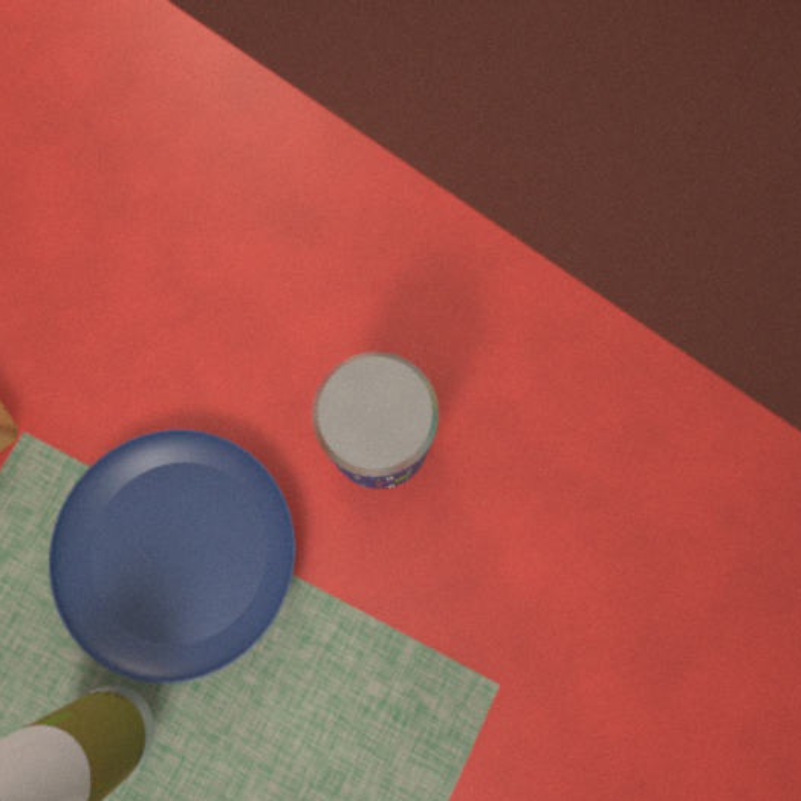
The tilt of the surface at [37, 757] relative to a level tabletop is 60 degrees.
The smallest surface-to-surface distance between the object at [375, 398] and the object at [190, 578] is 4.3 centimeters.
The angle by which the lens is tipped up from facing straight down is 12 degrees.
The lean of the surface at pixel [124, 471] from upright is 63 degrees.
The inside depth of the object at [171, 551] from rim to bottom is 1.5 centimeters.
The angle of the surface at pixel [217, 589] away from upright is 90 degrees.
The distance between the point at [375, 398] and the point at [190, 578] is 20.2 centimeters.
